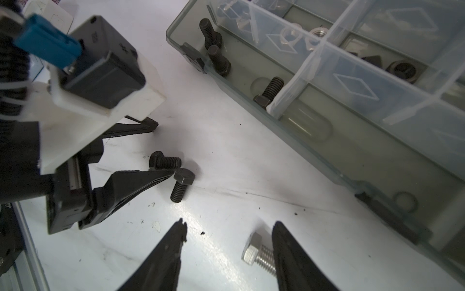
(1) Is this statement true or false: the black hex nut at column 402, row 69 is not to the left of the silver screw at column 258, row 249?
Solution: True.
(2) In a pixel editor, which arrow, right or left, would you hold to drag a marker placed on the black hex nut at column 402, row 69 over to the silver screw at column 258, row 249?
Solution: Left.
